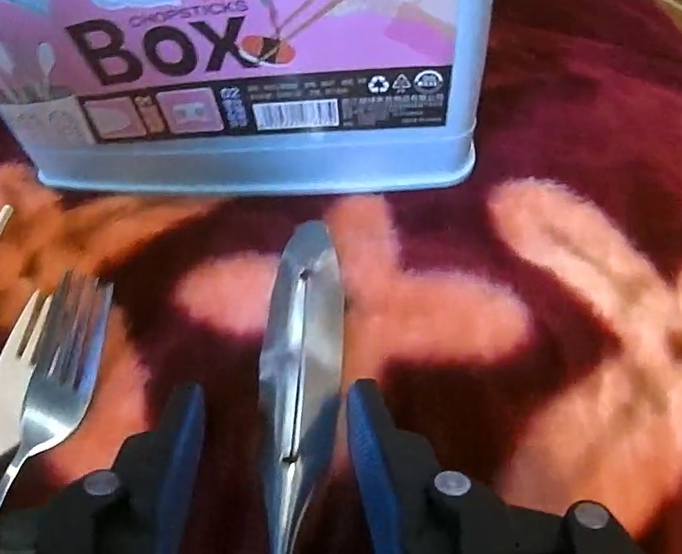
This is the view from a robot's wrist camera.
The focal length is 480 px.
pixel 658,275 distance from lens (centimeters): 14.6
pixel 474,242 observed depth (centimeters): 15.6
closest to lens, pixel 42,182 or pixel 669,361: pixel 669,361
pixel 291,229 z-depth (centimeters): 16.1
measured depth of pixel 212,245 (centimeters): 15.6
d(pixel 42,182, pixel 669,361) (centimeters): 25.4
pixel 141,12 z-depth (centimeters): 10.8
